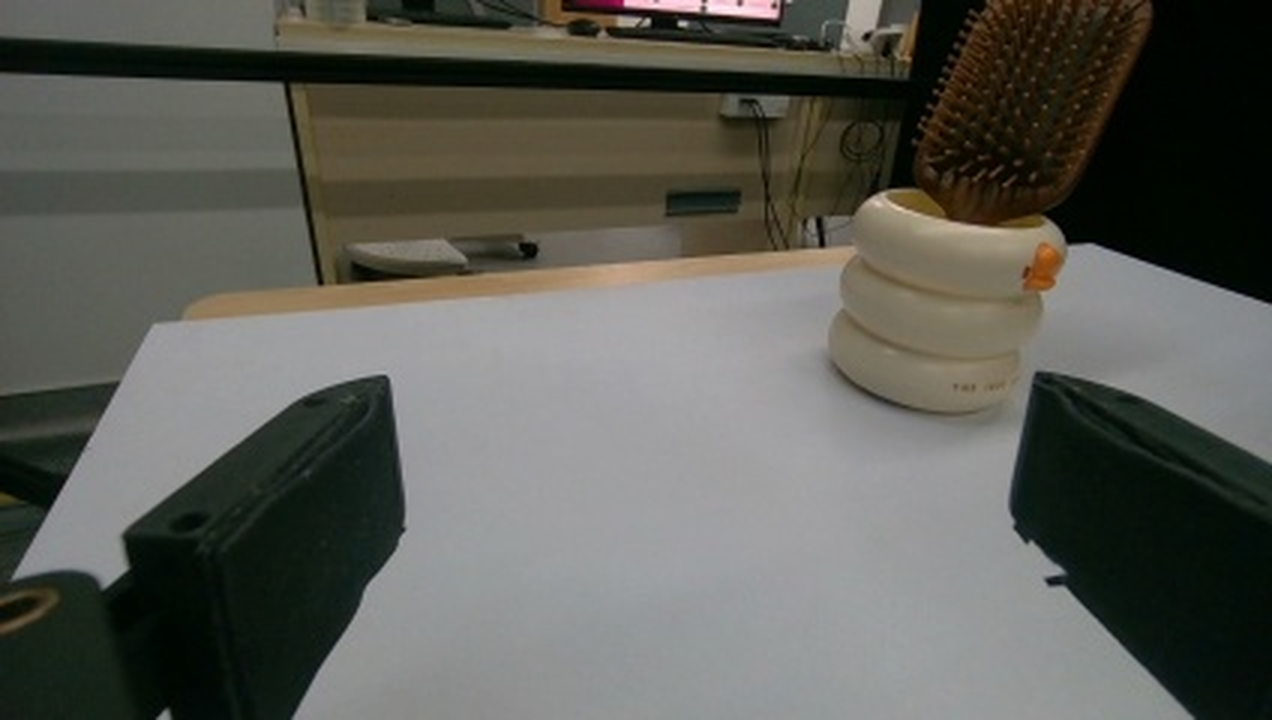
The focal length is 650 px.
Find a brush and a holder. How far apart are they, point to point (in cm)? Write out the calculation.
Brush: at (1033, 97), depth: about 31.6 cm
Holder: at (946, 316), depth: about 31.4 cm
Offset in the image plane: about 11.6 cm
Depth offset = 31.6 - 31.4 = 0.2 cm
Distance = sqrt(offset in the image plane^2 + depth offset^2) = sqrt(11.6^2 + 0.2^2) = 11.6 cm
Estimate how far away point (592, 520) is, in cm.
25.4
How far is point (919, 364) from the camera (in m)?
0.33
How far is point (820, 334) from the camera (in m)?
0.42
